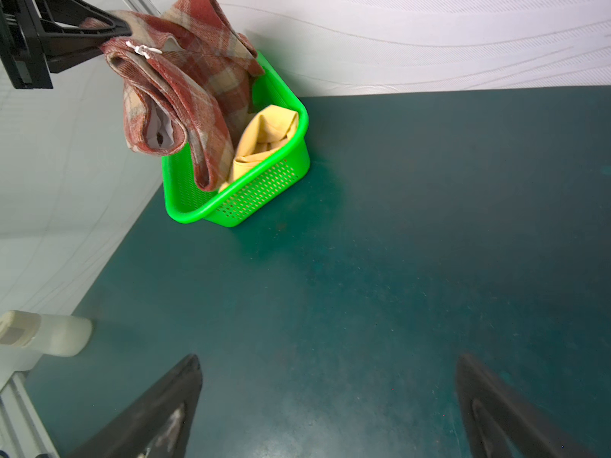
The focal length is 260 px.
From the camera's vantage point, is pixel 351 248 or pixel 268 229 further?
pixel 268 229

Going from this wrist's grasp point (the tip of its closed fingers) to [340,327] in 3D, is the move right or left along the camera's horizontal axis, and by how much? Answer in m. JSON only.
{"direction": "right", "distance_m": 0.039}

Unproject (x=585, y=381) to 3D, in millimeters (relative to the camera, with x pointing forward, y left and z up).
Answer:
(212, -249, -127)

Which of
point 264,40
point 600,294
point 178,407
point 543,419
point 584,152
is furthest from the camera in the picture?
point 264,40

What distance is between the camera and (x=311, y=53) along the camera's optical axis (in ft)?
1.646

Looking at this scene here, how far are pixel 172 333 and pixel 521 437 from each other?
1.549ft

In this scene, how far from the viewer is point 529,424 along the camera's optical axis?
60 mm

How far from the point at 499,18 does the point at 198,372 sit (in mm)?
487

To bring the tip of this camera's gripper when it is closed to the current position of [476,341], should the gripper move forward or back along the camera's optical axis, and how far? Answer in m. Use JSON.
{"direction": "forward", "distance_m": 0.163}

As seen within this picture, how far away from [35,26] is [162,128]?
12.5cm

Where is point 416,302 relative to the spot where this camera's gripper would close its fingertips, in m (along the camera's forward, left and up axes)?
(0.204, -0.127, -0.033)

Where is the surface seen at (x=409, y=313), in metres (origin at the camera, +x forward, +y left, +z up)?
(0.297, -0.124, -0.093)

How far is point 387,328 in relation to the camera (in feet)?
0.986

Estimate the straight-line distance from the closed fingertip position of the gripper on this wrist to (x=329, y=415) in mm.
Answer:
242

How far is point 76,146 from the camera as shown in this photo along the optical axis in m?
0.555

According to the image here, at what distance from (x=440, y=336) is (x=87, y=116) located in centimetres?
73.8

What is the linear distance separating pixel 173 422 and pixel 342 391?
252mm

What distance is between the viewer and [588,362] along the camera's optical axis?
0.217m

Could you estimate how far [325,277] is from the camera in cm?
36.3

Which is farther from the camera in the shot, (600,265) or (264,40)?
(264,40)

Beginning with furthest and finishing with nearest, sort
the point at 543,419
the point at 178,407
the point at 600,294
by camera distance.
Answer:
the point at 600,294, the point at 178,407, the point at 543,419

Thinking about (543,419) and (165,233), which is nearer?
(543,419)

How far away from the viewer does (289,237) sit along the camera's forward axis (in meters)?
0.422

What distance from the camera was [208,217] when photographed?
430mm

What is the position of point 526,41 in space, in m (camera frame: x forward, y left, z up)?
(0.324, -0.303, 0.242)

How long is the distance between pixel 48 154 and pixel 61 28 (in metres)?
0.395

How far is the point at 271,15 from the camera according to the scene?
0.472 metres
